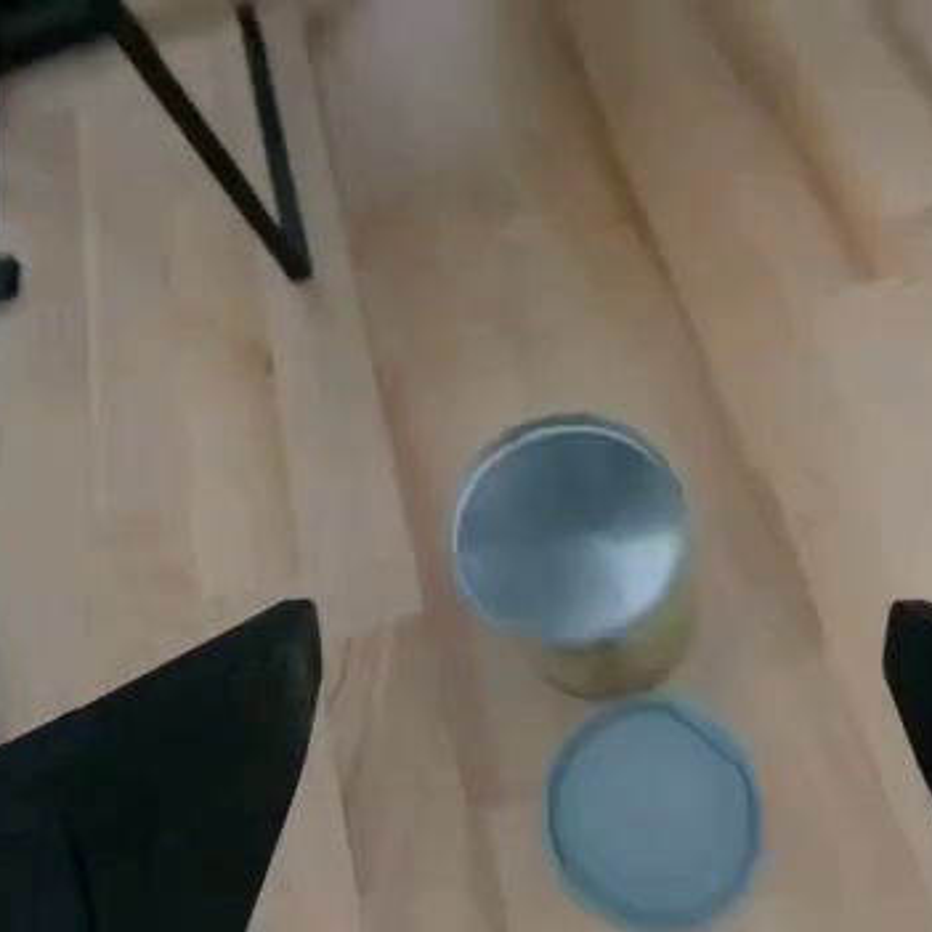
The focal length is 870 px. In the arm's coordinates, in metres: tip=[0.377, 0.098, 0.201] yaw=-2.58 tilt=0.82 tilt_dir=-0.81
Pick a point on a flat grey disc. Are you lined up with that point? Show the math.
Flat grey disc: at (654, 792)
Going straight down, the gripper lands at: (685, 774)
Error right in the picture ≈ -0.009 m
Error up in the picture ≈ -0.005 m
Picture right, in the arm's axes = (cos(yaw), sin(yaw)) = (cos(-2.58), sin(-2.58)) = (-0.846, -0.533)
Picture up, in the arm's axes = (-sin(yaw), cos(yaw)) = (0.533, -0.846)
Move = error right × picture right + error up × picture up = -0.009 × (-0.846, -0.533) + (-0.005) × (0.533, -0.846) = (0.005, 0.009) m
New position = tip + move = (0.377, 0.098) + (0.005, 0.009) = (0.382, 0.107) m
Distance to move = √(0.005² + 0.009²) = 0.010 m
Lined up (within 0.02 m)? 0.010 < 0.02, so yes
